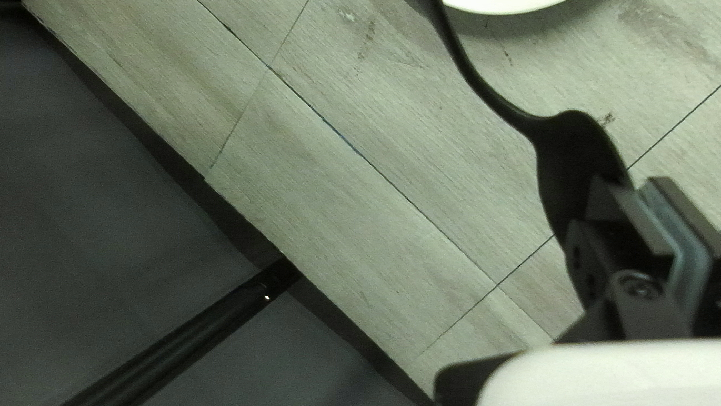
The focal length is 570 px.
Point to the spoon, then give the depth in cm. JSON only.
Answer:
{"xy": [567, 150], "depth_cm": 16.3}

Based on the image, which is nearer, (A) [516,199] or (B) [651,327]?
(B) [651,327]

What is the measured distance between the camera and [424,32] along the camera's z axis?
1.610ft

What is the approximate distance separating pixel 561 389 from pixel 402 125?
0.466m

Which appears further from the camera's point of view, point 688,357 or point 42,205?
point 42,205

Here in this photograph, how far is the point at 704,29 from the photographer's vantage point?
1.286ft

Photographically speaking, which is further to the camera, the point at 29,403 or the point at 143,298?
the point at 143,298

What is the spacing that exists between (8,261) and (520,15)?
20.09 inches

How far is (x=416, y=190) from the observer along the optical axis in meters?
0.543

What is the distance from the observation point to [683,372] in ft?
0.239

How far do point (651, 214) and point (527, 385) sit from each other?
0.073 meters

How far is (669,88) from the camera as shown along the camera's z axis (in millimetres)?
414

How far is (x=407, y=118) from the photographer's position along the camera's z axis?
524mm

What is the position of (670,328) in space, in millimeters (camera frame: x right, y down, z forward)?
(57, 23, 99)

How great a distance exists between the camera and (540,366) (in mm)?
77

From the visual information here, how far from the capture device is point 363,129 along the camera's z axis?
549mm

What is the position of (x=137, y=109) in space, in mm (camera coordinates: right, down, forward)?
(-255, -107, 678)

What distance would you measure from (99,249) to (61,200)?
65 mm
